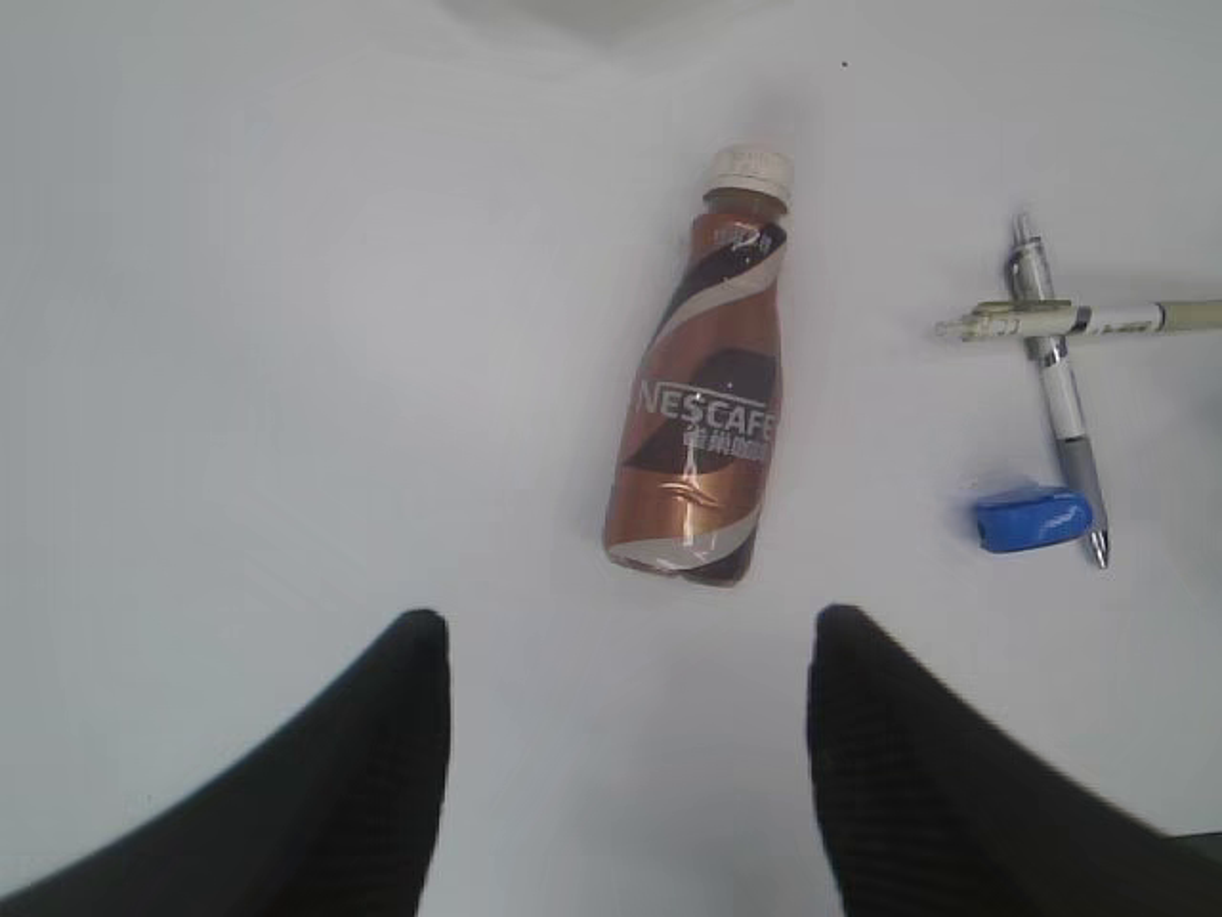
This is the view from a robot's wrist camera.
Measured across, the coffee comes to 5.1 cm.
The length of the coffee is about 16.2 cm.
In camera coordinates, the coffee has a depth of 33.7 cm.
